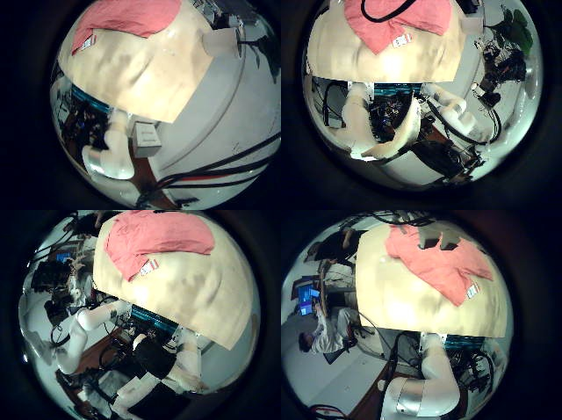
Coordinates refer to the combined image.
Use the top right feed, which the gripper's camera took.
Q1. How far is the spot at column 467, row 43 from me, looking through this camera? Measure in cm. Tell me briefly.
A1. From the viewpoint of this photo, the spot at column 467, row 43 is 93.0 centimeters away.

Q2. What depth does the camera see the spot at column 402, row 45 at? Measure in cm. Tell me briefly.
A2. The spot at column 402, row 45 has a depth from the camera of 27.7 centimeters.

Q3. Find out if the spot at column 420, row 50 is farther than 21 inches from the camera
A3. no

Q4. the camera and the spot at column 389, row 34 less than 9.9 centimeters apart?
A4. no

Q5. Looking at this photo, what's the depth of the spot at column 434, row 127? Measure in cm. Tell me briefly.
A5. From the viewpoint of this photo, the spot at column 434, row 127 is 120.4 centimeters away.

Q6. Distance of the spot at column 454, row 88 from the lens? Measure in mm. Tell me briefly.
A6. Looking through the camera, the spot at column 454, row 88 is about 1102 millimeters away.

